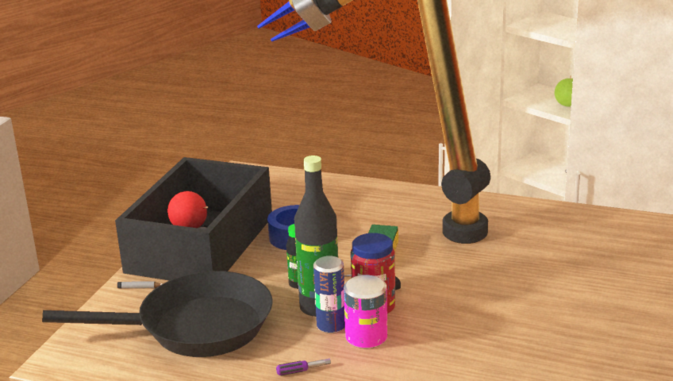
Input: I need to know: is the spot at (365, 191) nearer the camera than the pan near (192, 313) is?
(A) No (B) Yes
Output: (A) No
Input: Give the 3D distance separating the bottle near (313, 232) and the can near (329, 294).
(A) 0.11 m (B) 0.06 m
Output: (A) 0.11 m
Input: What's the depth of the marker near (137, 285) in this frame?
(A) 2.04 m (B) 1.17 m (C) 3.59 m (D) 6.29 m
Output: (A) 2.04 m
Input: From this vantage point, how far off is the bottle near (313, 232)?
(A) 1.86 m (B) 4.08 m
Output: (A) 1.86 m
